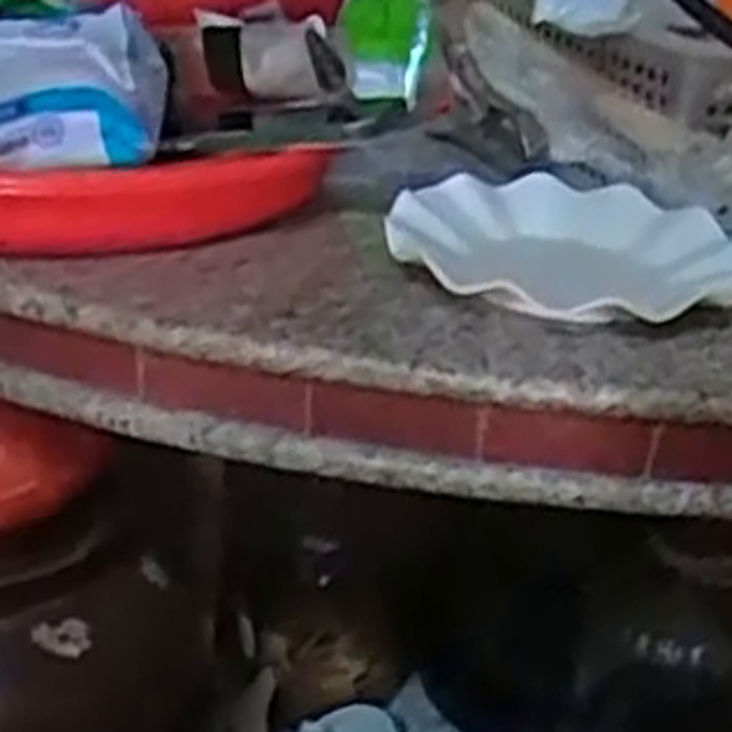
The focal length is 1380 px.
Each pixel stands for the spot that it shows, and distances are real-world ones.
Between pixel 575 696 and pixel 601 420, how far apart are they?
20.99 inches

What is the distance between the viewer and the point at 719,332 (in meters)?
0.66

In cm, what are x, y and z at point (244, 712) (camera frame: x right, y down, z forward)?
(-9.3, 26.5, 106.4)

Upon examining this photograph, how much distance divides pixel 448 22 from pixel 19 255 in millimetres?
400

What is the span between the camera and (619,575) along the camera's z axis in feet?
3.41

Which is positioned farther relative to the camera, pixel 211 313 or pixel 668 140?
pixel 668 140

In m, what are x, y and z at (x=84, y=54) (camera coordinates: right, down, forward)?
(-0.132, -0.146, 0.655)

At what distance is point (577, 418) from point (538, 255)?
133mm

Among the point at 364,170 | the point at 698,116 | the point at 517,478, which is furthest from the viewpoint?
the point at 364,170

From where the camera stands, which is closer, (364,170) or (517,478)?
(517,478)

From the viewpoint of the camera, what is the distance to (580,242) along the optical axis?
0.73 m

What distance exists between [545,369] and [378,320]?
8.3 centimetres

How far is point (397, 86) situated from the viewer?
94.8 centimetres

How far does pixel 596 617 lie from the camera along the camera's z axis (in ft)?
3.48

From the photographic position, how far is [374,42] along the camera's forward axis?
90.9cm

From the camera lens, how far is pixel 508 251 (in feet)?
2.36

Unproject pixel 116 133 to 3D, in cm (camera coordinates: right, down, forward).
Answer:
(-12.2, -11.4, 68.5)

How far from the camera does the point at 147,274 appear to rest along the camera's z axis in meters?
0.67

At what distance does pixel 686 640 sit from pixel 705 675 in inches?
1.05

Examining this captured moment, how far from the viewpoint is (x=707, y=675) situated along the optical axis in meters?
0.96

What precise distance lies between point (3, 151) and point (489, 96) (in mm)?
354

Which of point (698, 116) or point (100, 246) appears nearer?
point (100, 246)

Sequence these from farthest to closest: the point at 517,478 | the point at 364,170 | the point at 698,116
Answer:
the point at 364,170
the point at 698,116
the point at 517,478
